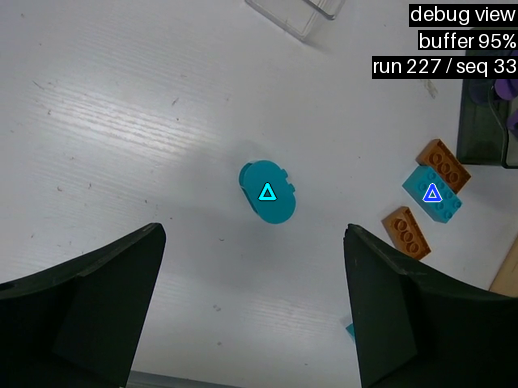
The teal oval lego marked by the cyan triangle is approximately 0.041 m in width.
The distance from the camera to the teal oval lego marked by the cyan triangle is 0.297 m.
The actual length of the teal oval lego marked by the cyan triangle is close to 0.063 m.
